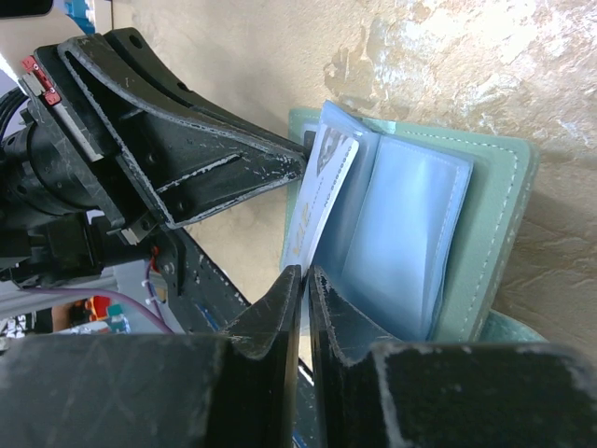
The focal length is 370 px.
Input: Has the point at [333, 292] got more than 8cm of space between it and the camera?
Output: yes
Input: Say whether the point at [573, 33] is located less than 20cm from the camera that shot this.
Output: yes
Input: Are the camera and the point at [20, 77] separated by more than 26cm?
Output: no
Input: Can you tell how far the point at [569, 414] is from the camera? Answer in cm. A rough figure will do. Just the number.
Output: 3
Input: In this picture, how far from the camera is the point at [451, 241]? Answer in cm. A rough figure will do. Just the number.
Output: 9
